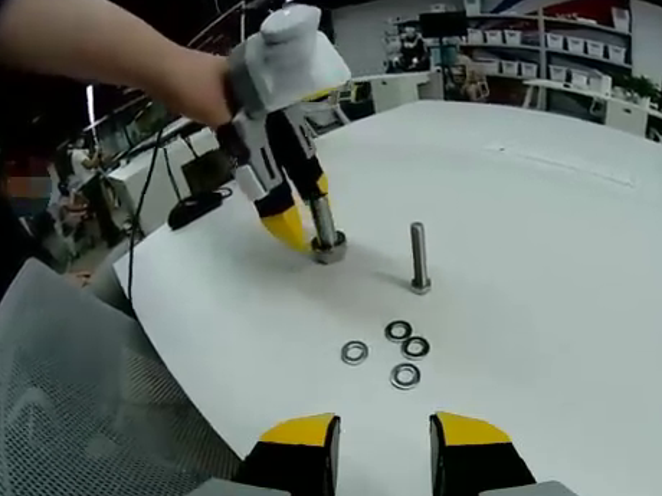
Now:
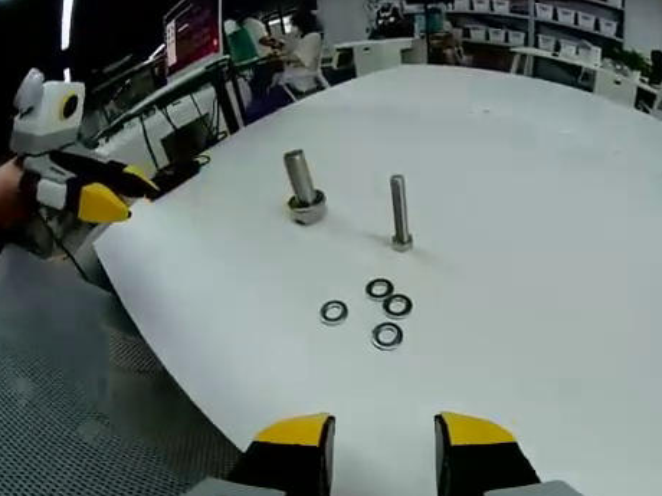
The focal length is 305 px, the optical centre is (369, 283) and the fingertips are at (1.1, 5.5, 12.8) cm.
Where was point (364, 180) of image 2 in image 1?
[385, 219]
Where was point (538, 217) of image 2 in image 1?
[552, 257]
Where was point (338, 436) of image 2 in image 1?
[345, 445]
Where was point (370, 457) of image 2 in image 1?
[376, 477]
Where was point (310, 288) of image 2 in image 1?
[330, 328]
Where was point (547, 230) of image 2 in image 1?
[560, 270]
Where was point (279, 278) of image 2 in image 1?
[301, 317]
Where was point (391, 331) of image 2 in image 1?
[409, 371]
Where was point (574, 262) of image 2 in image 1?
[586, 300]
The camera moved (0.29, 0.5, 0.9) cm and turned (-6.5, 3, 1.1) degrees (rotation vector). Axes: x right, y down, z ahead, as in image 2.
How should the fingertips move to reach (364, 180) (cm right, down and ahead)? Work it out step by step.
Same point in image 1: (385, 219)
Lens distortion: small
Without the rotation = (385, 219) rotated by (6.5, -3, -1.1) degrees = (368, 182)
Parallax in x = 368 - 364 = 4 px, too small to triangulate
Estimated depth ≈ 32.4 cm
Right of the camera ≈ -0.6 cm
Down from the camera ≈ -11.5 cm
Offset = (right, down, depth) - fingertips = (-0.6, -11.5, 32.4) - (1.1, 5.5, 12.8) = (-1.7, -17.0, 19.6) cm
Between the fingers? no
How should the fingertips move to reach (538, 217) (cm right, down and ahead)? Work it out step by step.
Same point in image 1: (552, 257)
Lens distortion: too large to triangulate
Estimated depth ≈ 24.7 cm
Right of the camera ≈ 15.7 cm
Down from the camera ≈ -6.1 cm
Offset = (right, down, depth) - fingertips = (15.7, -6.1, 24.7) - (1.1, 5.5, 12.8) = (14.6, -11.6, 11.9) cm
Between the fingers? no
